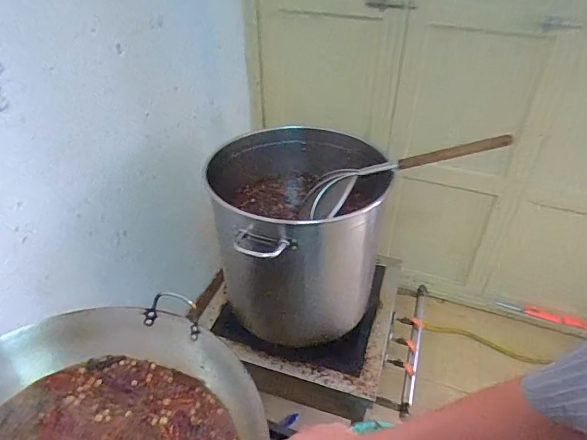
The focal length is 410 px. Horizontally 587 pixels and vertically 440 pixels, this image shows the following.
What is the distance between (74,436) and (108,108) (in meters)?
0.75

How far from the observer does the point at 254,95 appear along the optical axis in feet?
4.90

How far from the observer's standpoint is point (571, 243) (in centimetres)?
135.6

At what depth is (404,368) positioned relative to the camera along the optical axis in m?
1.21

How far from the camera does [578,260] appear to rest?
4.524ft

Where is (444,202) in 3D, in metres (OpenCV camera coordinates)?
(0.532, -0.064, 1.418)

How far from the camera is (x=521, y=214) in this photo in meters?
1.34

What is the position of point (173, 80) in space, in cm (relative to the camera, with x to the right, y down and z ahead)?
(-38.9, -45.6, 134.2)

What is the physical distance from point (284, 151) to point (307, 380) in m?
0.66

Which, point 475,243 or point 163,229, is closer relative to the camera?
point 163,229

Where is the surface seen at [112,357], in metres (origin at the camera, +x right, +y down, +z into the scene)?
(-0.342, 0.261, 0.787)

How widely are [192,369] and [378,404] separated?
0.61 m

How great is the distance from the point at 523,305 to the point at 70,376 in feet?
4.90

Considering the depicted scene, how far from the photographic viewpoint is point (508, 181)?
125.9cm

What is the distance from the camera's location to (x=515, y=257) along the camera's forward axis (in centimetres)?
145.5

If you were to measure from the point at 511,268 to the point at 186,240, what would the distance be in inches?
45.95

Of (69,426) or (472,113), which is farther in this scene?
(472,113)

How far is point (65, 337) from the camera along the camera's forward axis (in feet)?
2.51

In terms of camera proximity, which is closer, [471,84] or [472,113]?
[471,84]

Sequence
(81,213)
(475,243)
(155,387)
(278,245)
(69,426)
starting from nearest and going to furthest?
(69,426)
(155,387)
(278,245)
(81,213)
(475,243)

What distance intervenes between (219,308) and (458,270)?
0.92m

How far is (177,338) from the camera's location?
783 mm

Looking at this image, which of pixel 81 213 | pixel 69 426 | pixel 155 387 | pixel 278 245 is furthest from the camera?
pixel 81 213
